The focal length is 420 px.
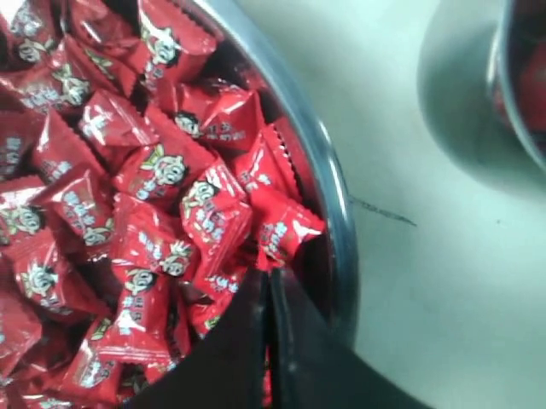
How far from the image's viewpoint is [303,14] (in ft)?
0.498

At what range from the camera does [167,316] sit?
0.162 metres

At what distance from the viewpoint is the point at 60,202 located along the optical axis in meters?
0.155

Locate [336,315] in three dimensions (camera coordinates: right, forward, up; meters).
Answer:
(0.020, 0.128, -0.039)

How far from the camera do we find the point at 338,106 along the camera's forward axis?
15.5 cm

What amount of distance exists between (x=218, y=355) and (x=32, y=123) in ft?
0.413

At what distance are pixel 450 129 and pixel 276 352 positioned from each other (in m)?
0.072

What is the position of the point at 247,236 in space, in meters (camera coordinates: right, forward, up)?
(-0.008, 0.147, -0.018)

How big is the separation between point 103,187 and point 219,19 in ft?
0.252

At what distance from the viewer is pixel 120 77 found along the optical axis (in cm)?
15.2

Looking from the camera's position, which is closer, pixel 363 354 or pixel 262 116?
pixel 262 116

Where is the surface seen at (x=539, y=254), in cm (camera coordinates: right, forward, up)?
(9.6, 15.2, -2.4)

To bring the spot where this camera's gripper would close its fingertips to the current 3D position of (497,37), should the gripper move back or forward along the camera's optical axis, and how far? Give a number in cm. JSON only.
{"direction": "back", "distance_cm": 4.3}

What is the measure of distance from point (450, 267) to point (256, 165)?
8.2 cm

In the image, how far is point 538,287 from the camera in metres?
0.154

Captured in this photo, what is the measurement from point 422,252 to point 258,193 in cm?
6.7

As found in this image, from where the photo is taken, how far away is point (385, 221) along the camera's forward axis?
0.522 feet

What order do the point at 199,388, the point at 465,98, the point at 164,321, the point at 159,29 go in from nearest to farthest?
the point at 199,388 → the point at 465,98 → the point at 159,29 → the point at 164,321

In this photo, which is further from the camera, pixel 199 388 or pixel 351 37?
pixel 351 37

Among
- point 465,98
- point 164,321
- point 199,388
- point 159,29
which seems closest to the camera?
point 199,388

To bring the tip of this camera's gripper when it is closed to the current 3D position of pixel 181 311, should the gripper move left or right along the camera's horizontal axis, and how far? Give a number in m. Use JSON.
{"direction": "left", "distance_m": 0.035}

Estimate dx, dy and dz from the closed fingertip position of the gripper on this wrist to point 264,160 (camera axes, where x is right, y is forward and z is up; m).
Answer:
(-0.002, 0.028, 0.041)

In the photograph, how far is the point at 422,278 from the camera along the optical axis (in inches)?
6.31

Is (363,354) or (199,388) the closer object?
(199,388)

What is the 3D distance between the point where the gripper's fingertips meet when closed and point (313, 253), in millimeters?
24

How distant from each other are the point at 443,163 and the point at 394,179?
18 millimetres

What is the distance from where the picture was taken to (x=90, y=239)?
0.161 metres
